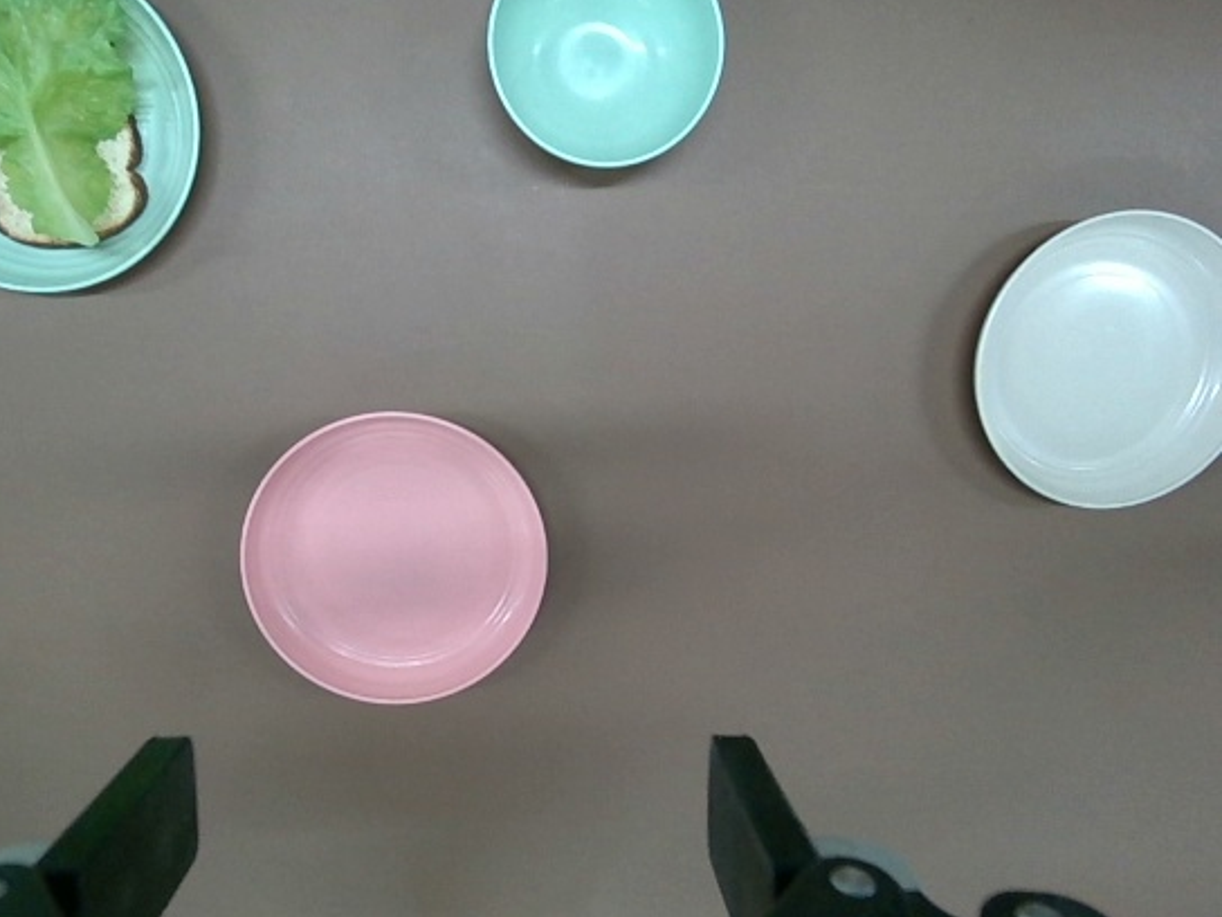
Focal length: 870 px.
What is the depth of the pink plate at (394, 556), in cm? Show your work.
Physical size ≈ 19.9 cm
Edges: (241, 558), (546, 558)
Size in the image = 546 − 241 = 305 px
Distance from the camera = focal length × physical size ÷ size in the image = 870 × 19.9 ÷ 305 = 56.8 cm
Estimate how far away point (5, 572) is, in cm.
58.0
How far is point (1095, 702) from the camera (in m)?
0.631
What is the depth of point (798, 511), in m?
0.596
